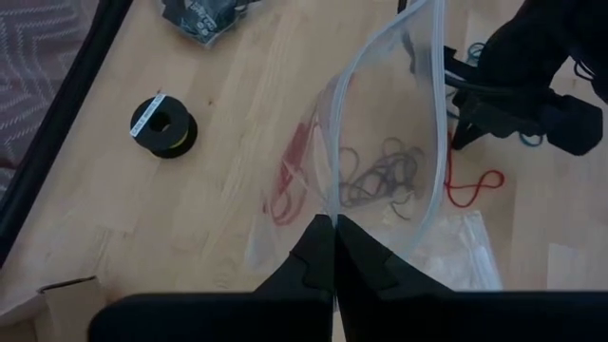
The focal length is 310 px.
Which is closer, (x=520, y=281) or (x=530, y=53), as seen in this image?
(x=530, y=53)

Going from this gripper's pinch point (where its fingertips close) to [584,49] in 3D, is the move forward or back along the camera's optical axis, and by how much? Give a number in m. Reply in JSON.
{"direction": "forward", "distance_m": 0.104}

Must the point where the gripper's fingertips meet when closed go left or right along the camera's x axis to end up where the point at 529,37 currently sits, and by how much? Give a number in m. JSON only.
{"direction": "right", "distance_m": 0.172}

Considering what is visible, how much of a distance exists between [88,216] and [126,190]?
2.00 inches

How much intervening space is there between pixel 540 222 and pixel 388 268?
0.395 m

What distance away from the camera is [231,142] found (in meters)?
0.381

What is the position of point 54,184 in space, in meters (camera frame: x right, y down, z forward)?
(-0.302, 0.013, 0.366)

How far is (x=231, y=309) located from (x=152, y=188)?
0.374 m

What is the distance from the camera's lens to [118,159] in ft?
1.230

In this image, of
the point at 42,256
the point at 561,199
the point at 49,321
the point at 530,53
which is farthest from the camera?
the point at 561,199

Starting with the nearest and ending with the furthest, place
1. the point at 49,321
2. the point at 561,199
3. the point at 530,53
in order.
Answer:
1. the point at 530,53
2. the point at 49,321
3. the point at 561,199

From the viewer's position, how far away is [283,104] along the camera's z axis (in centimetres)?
39.5

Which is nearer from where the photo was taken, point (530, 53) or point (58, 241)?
point (530, 53)

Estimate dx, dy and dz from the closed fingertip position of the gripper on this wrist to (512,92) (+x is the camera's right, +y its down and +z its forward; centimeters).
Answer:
(17.0, -9.0, 15.5)

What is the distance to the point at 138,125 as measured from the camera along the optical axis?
34.9 cm

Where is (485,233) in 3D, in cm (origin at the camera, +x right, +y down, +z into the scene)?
(21.0, 7.0, 35.7)

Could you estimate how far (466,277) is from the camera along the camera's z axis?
13.53 inches

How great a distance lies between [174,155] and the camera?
0.371 meters

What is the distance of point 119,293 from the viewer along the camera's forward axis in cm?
33.6

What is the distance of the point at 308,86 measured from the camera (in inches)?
15.84

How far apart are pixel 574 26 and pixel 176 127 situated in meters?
0.370

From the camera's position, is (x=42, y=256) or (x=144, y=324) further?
(x=42, y=256)

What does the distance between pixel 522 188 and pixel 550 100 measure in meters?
0.135

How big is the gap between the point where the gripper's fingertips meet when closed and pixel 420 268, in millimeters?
279

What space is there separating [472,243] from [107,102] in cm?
48.3

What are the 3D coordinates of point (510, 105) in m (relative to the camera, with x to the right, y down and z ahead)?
(0.175, -0.058, 0.260)

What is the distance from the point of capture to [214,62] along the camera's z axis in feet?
1.345
